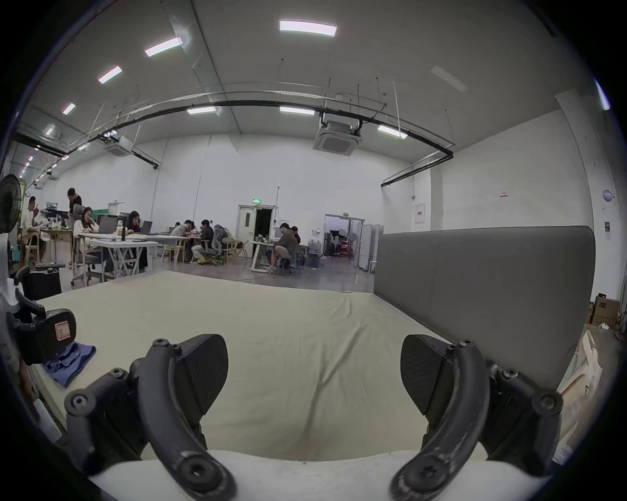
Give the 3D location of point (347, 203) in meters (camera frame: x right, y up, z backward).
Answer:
(1.429, 1.992, -7.542)

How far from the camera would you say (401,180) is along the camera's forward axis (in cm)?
781.8

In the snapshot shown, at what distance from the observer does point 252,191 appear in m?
6.91

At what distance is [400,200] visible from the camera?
310.01 inches

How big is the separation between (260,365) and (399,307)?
0.95 meters

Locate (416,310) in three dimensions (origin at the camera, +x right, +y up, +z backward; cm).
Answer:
(58.3, -33.9, -91.4)

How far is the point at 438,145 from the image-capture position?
3.63 meters

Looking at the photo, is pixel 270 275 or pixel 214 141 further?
pixel 214 141

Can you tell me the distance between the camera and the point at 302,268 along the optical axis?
6031mm

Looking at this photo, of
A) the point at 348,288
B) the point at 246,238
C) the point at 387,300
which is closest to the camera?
the point at 387,300

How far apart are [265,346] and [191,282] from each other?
0.95 metres

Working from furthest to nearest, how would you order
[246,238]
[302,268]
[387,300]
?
[246,238] → [302,268] → [387,300]

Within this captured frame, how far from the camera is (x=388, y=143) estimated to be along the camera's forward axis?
255.43 inches

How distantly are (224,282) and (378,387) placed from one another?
131.8 cm

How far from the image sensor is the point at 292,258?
14.756 feet

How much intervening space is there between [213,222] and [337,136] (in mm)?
5698

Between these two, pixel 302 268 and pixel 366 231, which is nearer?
pixel 302 268

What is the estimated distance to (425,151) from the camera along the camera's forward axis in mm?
6315

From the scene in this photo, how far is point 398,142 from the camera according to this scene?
6.22 meters

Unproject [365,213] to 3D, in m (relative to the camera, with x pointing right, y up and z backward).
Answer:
(2.239, 1.622, -7.686)

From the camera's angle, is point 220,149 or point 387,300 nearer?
point 387,300

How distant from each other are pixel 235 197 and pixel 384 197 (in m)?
6.42

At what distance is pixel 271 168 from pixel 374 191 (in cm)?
451.6
